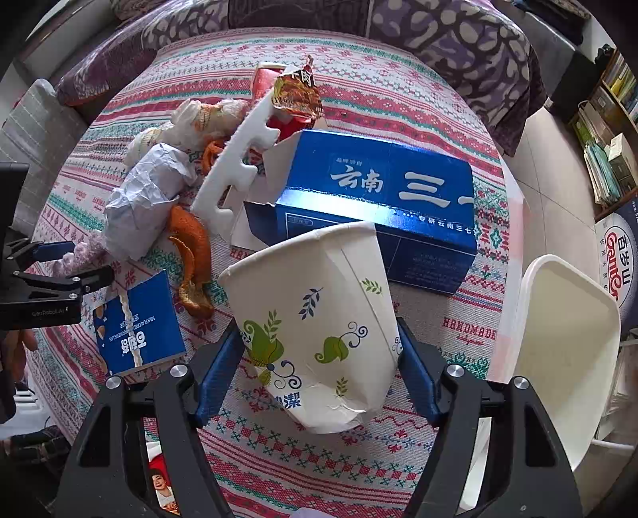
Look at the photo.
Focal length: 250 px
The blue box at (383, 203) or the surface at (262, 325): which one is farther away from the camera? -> I think the blue box at (383, 203).
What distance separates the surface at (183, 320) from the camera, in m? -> It's about 0.142 m away.
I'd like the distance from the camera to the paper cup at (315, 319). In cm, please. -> Its depth is about 8.8 cm.
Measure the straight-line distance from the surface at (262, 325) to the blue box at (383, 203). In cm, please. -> About 7.9 cm, straight-line.
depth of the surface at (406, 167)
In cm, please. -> Maybe 11.9 cm.
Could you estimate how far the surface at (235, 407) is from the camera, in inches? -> Roughly 4.9 in.
